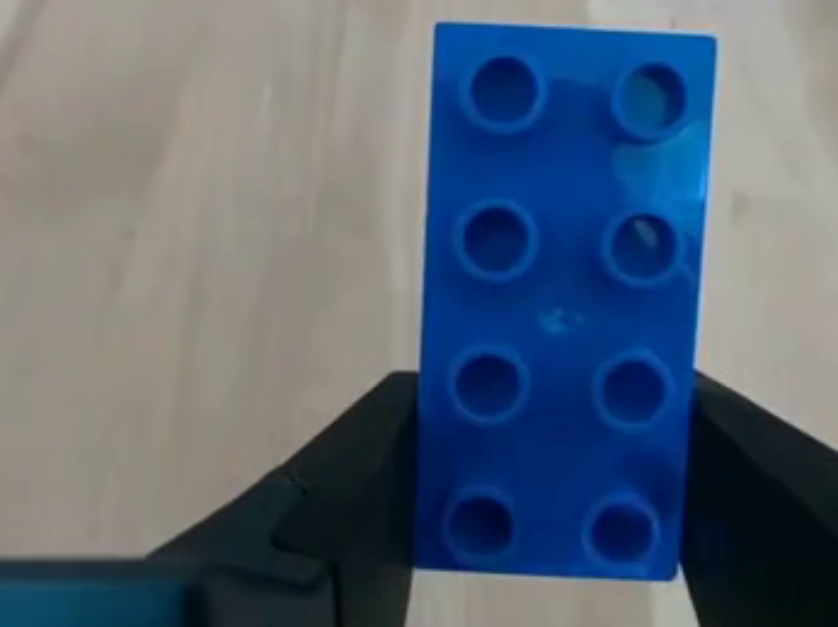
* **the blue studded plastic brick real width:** 0.03 meters
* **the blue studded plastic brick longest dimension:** 0.06 meters
